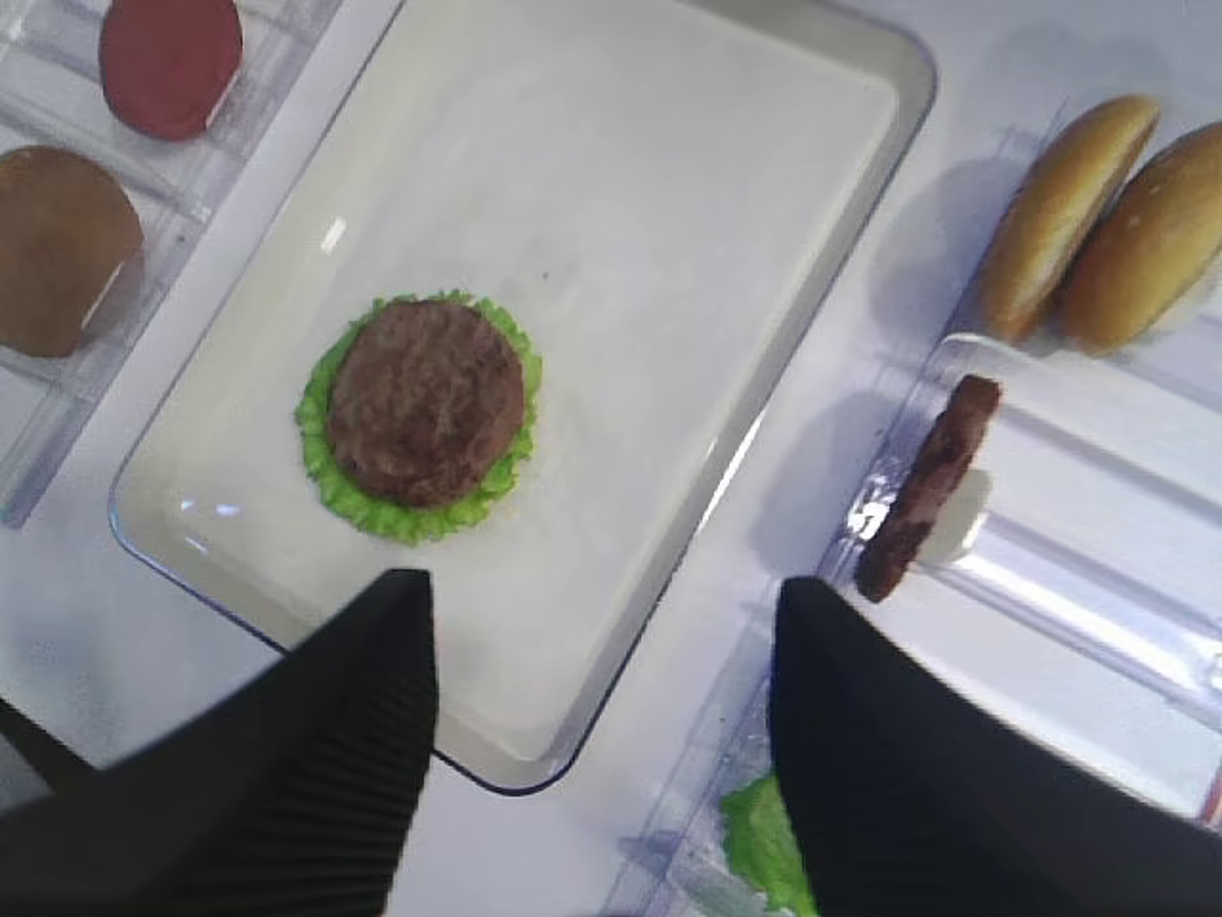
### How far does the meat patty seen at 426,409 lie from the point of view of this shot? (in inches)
15.8 in

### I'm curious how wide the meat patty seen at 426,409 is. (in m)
0.083 m

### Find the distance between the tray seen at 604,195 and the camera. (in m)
0.445 m

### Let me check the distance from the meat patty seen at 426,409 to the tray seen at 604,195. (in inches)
5.3 in

